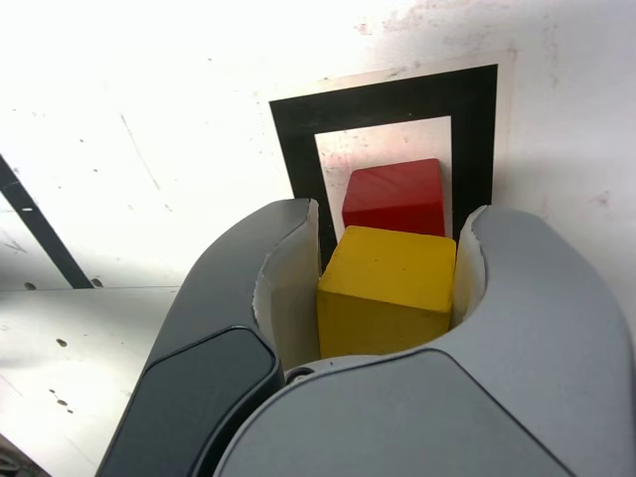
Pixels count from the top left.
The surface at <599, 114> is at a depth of 0.156 m.
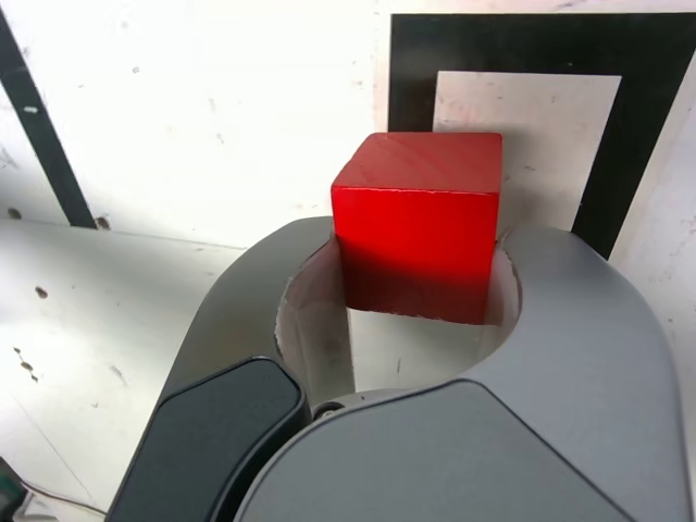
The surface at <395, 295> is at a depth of 0.117 m.
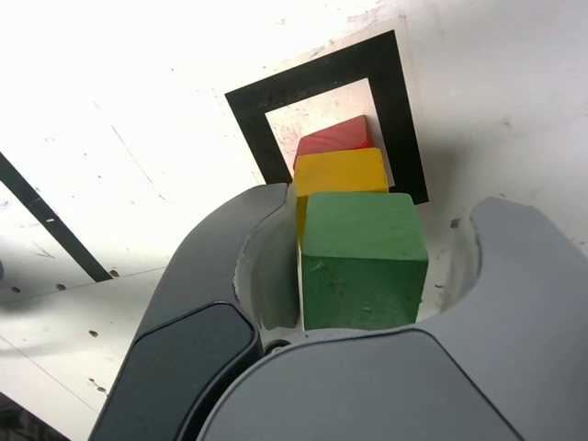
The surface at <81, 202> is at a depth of 0.267 m.
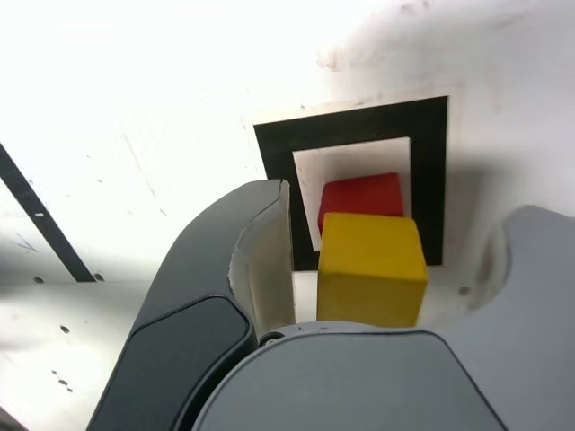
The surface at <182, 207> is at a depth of 0.229 m.
